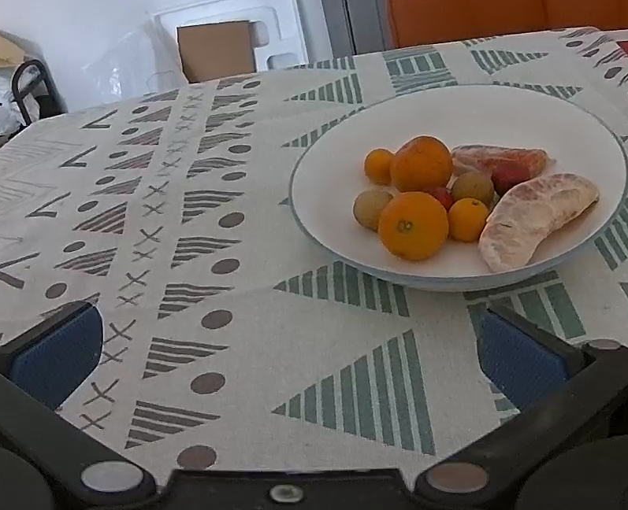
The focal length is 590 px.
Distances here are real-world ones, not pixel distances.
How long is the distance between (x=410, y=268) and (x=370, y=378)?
7.4 cm

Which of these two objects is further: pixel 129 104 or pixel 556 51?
pixel 129 104

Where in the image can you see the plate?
[459, 262]

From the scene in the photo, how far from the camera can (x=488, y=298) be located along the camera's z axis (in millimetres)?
311

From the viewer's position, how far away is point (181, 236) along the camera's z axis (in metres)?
0.41

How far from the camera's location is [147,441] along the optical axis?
0.28 m

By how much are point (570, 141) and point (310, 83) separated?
28.8cm

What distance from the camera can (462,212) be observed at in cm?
33.0

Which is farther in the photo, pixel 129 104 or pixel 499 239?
pixel 129 104

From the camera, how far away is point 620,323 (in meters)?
0.27

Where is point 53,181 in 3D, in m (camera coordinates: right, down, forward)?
(-0.248, -0.065, 0.522)

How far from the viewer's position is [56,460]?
0.199 ft

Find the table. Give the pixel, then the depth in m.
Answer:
(191, 278), 0.375 m

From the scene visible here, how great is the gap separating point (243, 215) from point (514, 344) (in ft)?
1.05

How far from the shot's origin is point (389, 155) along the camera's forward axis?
0.39m

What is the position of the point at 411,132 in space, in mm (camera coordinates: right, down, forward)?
(71, -87, 416)

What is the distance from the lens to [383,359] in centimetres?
29.4

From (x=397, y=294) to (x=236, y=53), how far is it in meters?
1.60

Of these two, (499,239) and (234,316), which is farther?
(234,316)
